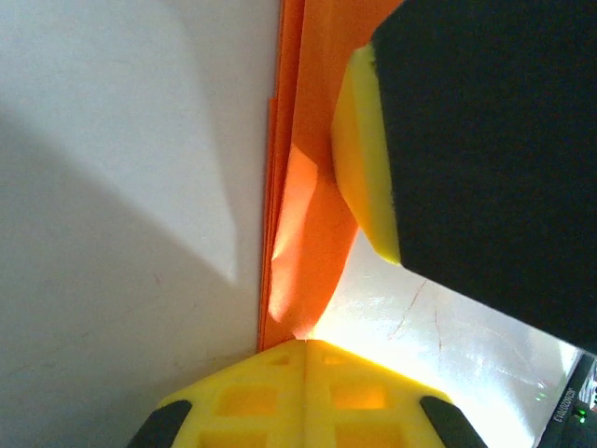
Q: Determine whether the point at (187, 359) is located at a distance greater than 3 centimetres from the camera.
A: Yes
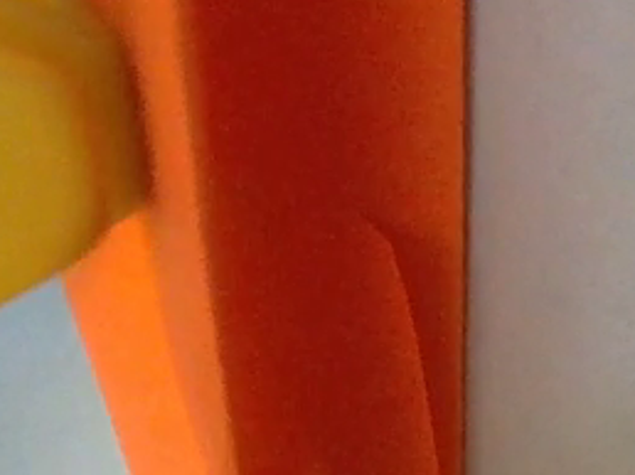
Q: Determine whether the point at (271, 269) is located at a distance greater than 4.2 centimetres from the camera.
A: Yes
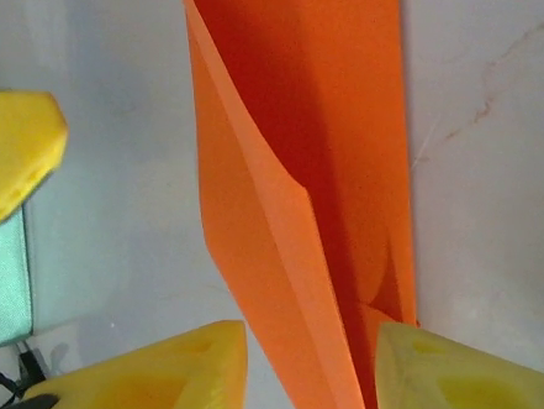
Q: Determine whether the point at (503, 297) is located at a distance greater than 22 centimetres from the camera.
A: No
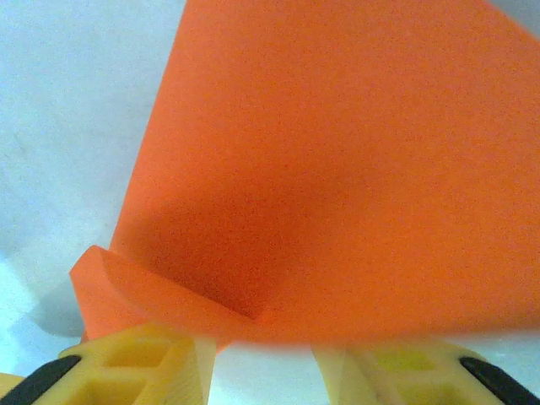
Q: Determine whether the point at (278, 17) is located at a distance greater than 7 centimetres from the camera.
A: No
